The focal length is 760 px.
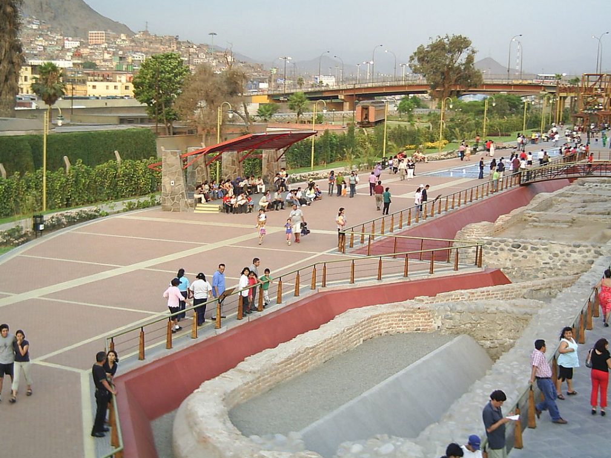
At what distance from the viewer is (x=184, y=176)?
2954 cm

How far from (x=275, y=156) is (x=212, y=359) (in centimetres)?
2121

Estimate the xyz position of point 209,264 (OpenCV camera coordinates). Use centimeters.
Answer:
(-251, 92, 1997)

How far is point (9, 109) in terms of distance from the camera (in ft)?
176

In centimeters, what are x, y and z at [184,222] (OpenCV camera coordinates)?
(-418, -21, 2644)

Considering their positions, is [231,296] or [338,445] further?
[231,296]

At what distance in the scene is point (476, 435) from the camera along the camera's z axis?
333 inches

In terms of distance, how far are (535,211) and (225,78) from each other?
137ft

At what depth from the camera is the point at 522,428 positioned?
10.00 metres

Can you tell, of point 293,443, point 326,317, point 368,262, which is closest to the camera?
point 293,443

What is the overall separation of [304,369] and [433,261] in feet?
23.1

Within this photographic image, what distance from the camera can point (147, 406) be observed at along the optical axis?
11970 mm

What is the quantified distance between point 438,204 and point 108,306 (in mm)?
16428

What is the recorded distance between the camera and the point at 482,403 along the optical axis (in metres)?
10.1

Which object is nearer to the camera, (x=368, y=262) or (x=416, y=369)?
(x=416, y=369)

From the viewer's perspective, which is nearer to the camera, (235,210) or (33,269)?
(33,269)

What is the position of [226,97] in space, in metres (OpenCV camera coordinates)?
(-6.79, -11.31, 65.52)

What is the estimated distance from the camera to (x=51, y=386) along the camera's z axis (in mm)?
11902

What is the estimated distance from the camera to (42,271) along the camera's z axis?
758 inches

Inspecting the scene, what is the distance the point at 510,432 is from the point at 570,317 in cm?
521

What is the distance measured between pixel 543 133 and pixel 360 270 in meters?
56.8

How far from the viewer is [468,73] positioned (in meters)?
74.9

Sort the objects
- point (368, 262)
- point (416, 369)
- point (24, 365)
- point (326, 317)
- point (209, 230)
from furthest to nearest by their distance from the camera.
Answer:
point (209, 230) > point (368, 262) > point (326, 317) > point (416, 369) > point (24, 365)
